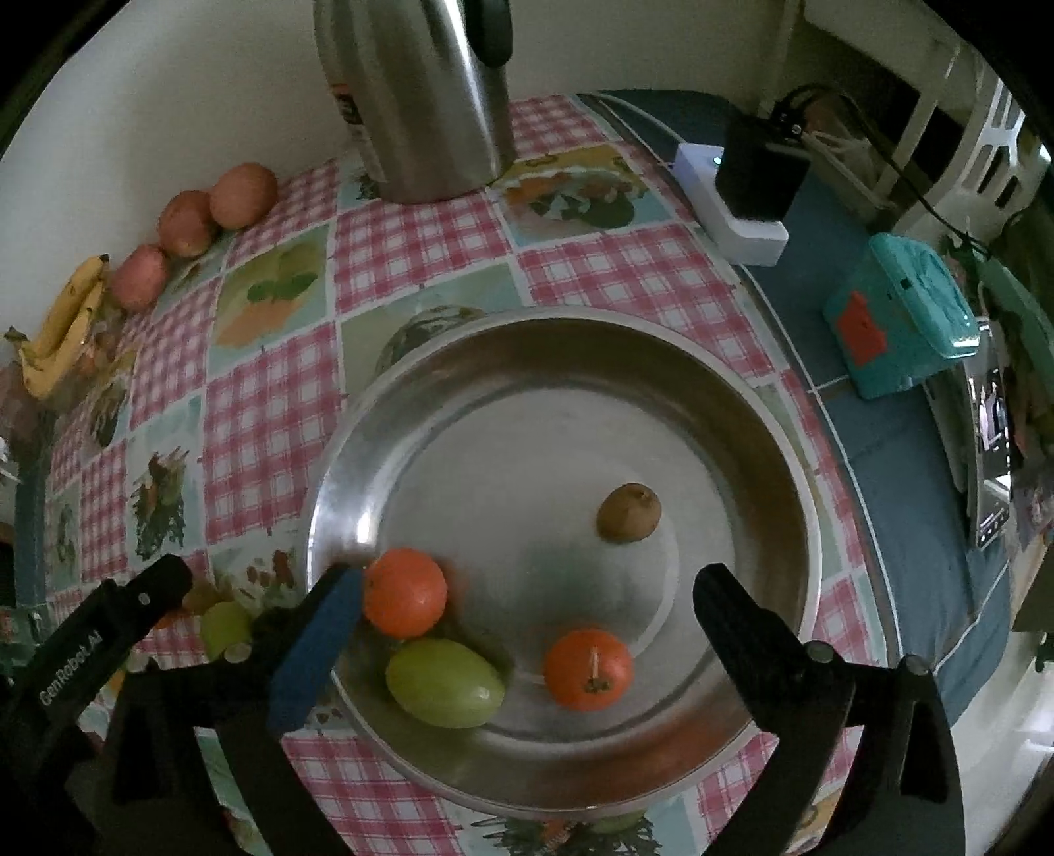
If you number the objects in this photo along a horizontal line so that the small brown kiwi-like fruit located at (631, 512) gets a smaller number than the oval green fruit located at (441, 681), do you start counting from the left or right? Right
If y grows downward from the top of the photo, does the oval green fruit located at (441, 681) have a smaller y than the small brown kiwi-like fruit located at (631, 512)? No
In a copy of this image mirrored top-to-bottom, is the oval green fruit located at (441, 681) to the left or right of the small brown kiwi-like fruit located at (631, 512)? Left
